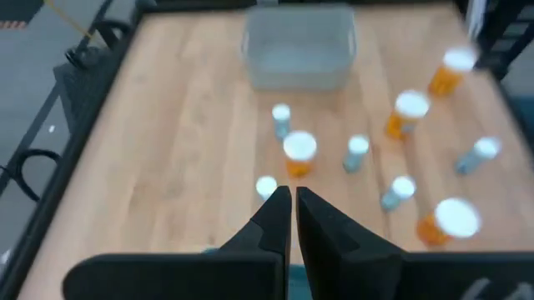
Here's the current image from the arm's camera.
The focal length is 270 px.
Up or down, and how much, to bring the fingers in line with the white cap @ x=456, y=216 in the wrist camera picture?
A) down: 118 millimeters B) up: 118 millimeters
A
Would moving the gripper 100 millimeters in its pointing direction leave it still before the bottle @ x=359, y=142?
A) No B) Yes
B
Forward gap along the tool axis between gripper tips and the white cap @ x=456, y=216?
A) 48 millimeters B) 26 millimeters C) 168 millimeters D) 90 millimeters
C
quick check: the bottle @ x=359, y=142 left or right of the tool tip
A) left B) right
B
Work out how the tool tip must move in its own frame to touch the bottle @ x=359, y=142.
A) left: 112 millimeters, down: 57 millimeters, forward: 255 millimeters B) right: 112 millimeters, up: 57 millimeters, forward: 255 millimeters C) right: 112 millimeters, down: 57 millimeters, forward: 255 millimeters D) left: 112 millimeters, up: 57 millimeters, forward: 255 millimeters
C
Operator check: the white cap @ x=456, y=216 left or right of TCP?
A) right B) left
A
